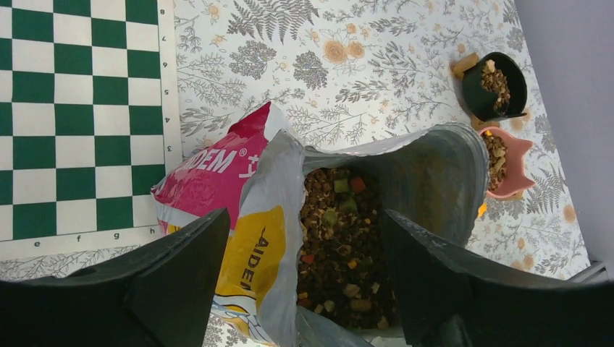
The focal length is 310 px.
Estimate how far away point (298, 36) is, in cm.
48.3
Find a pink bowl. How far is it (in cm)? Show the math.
Location: (517, 182)
Edges: (504, 131), (513, 195)
Span in the image = √((513 - 504)² + (195 - 131)²) = 65 px
True span ≈ 11.5 cm
Depth = focal length × true span / span in the image = 310 × 11.5 / 65 = 54.8 cm
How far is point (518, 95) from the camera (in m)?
0.596
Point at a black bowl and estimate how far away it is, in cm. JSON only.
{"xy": [480, 99], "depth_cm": 56.0}
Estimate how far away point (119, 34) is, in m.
0.386
